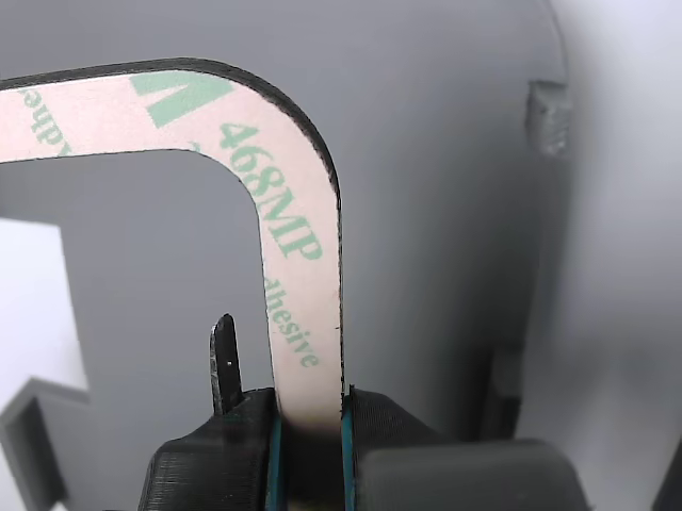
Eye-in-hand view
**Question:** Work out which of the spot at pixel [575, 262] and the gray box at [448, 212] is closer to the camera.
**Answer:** the gray box at [448, 212]

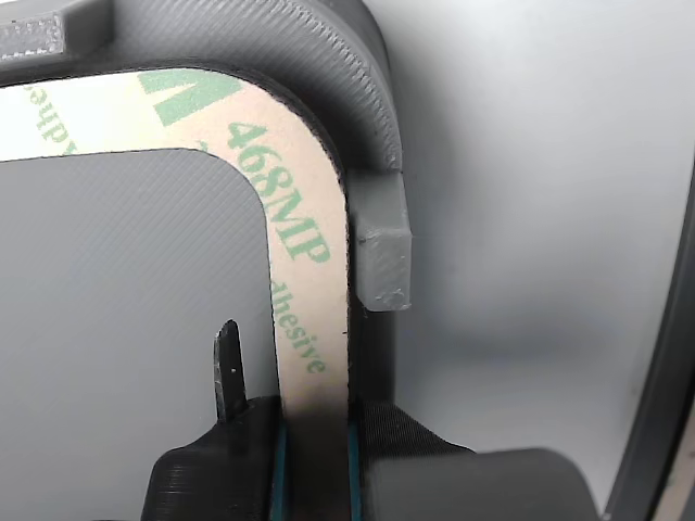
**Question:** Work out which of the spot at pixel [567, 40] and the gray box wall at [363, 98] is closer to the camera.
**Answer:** the gray box wall at [363, 98]

